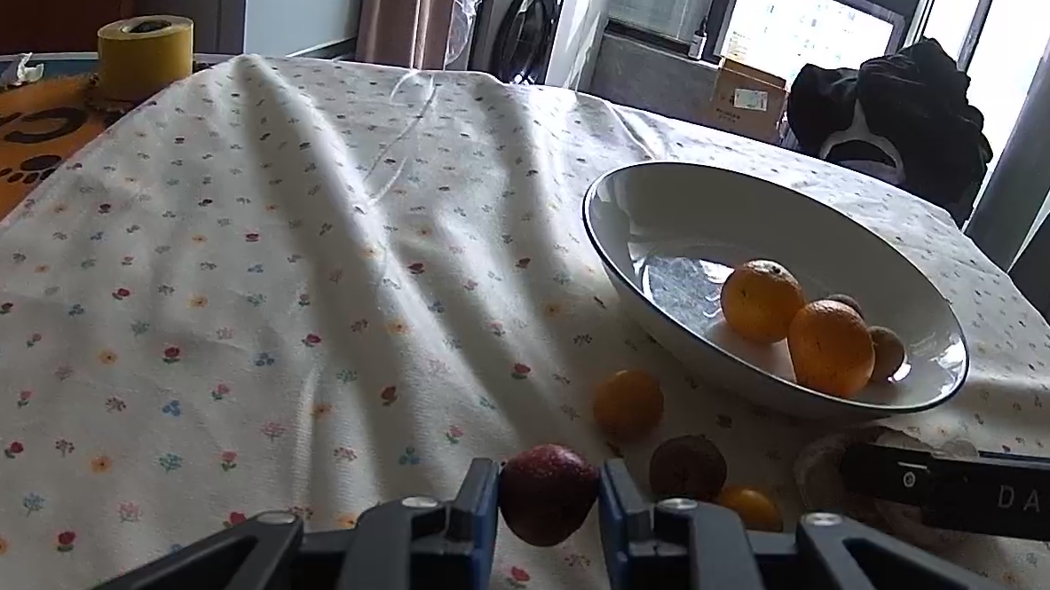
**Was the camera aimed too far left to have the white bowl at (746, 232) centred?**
yes

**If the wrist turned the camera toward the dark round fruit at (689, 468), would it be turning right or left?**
right

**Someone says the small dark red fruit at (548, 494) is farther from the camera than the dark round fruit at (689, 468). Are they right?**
no

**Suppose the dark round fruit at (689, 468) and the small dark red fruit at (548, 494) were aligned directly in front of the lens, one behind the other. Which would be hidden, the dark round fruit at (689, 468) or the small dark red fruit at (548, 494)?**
the dark round fruit

